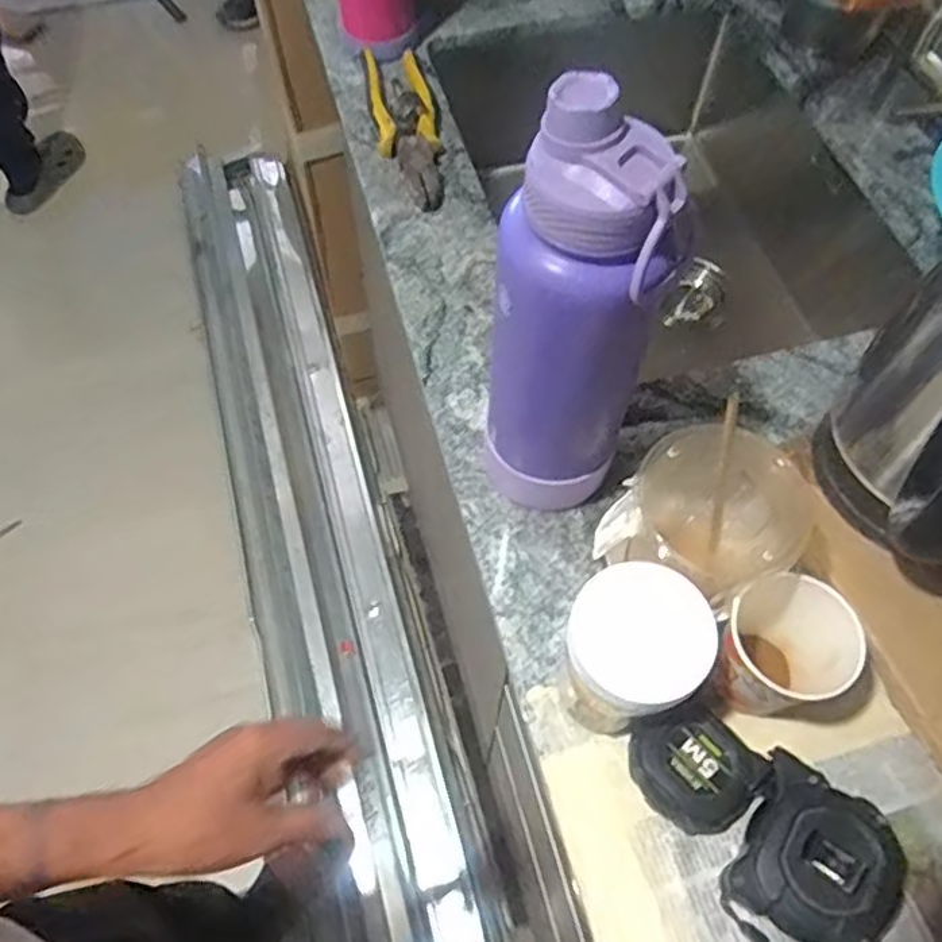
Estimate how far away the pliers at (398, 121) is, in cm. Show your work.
Opposite edges: (403, 52), (435, 212)
Actual size across the line of sight ≈ 15.6 cm
Size in the image = √((435 − 403)² + (212 − 52)²) = 163 px
Focal length ≈ 780 px
Distance from the camera = focal length × actual size / size in the image = 780 × 15.6 / 163 = 74.7 cm
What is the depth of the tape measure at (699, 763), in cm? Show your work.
Opposite edges: (637, 722), (742, 816)
Actual size across the line of sight ≈ 8.4 cm
Size in the image = √((742 − 637)² + (816 − 722)²) = 141 px
Distance from the camera = focal length × actual size / size in the image = 780 × 8.4 / 141 = 46.5 cm
